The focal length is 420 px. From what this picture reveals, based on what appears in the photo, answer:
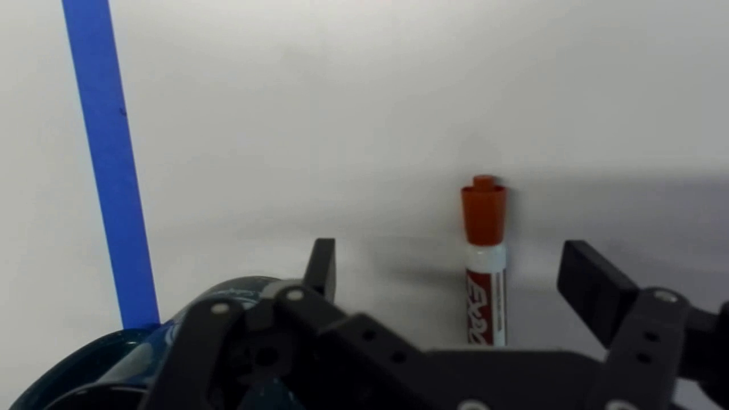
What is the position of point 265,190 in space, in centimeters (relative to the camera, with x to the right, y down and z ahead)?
(-4.9, -0.8, 20.1)

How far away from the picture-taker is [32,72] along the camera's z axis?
0.20 metres

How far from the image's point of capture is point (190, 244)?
216 millimetres

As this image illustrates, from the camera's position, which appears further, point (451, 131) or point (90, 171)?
point (90, 171)

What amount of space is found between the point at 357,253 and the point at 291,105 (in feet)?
0.25

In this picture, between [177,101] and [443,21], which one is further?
[177,101]

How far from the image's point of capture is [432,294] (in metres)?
0.20

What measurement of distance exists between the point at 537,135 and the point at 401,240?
0.245 ft

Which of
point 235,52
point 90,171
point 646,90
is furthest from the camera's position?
point 90,171

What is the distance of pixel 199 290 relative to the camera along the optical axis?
0.22 meters

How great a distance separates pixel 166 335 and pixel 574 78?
0.620ft

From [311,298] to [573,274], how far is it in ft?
0.31

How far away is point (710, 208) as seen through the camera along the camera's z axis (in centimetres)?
17.2

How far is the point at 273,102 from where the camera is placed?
0.19 metres

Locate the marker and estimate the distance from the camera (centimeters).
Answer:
(486,257), 18.3 centimeters

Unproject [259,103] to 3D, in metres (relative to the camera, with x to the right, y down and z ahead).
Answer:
(-0.049, -0.047, 0.190)

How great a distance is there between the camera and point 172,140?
20.2cm

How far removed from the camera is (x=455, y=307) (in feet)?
0.66
